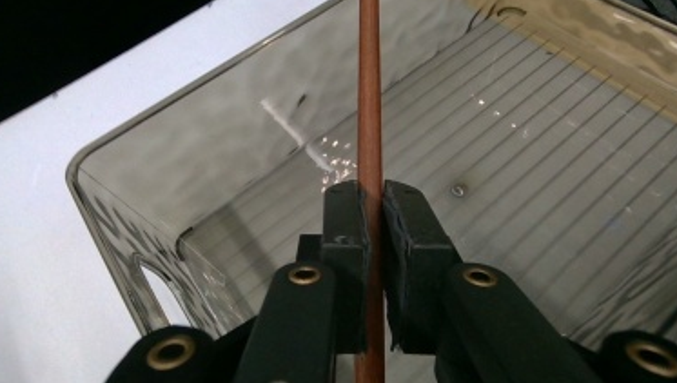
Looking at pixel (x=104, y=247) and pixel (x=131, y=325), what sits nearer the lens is pixel (x=104, y=247).
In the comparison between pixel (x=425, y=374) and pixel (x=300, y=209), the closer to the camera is pixel (x=425, y=374).
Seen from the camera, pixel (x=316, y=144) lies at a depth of 21.8 cm.
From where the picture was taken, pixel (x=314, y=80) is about 18.9 cm away.
